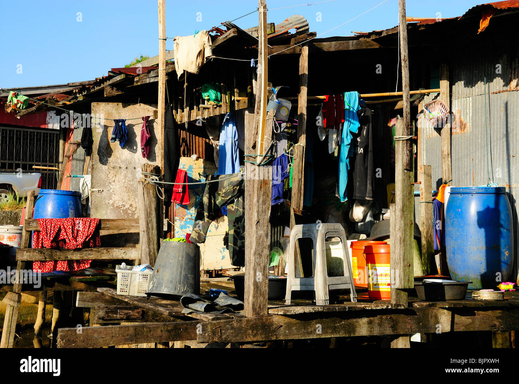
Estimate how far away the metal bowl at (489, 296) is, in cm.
600.0
